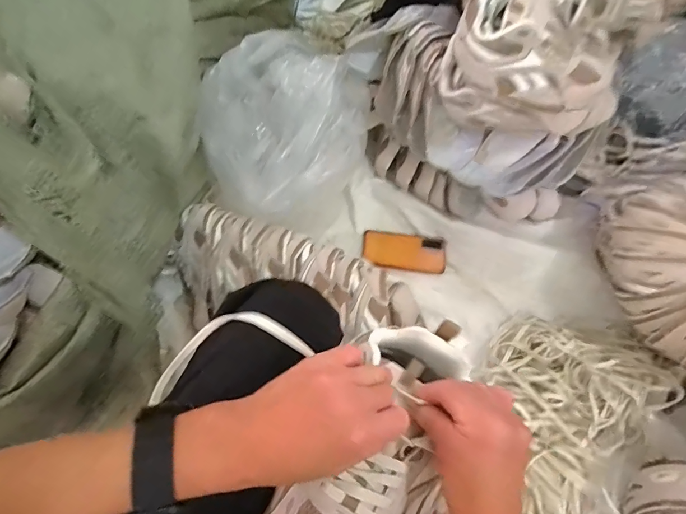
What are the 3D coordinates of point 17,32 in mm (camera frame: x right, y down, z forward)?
(-346, -238, 423)

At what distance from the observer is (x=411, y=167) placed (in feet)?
2.740

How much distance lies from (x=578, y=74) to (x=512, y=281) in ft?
1.217

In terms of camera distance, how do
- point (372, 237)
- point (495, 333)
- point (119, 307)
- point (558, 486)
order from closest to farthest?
1. point (119, 307)
2. point (558, 486)
3. point (495, 333)
4. point (372, 237)

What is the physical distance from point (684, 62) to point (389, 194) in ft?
2.267

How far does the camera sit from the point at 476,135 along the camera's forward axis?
0.791 meters

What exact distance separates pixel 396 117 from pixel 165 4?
17.53 inches

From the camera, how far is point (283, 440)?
246mm

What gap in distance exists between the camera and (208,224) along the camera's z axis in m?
0.680

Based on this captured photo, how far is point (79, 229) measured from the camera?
0.425m

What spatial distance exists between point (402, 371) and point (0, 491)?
26.3 cm

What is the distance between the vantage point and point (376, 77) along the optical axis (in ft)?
2.867

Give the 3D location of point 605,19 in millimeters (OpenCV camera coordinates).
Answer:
(356, -324, 573)

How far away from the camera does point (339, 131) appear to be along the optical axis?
0.692 metres

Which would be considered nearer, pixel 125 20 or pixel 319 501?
pixel 319 501

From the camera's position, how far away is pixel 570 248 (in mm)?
798

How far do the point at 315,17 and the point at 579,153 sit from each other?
2.546ft

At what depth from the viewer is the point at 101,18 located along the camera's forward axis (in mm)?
454

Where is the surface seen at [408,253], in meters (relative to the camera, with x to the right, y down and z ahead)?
(0.133, -0.006, 0.838)

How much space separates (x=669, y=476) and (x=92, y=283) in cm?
82.0

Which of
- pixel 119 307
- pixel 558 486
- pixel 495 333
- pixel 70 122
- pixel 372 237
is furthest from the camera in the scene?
pixel 372 237

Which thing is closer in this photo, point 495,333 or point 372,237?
point 495,333
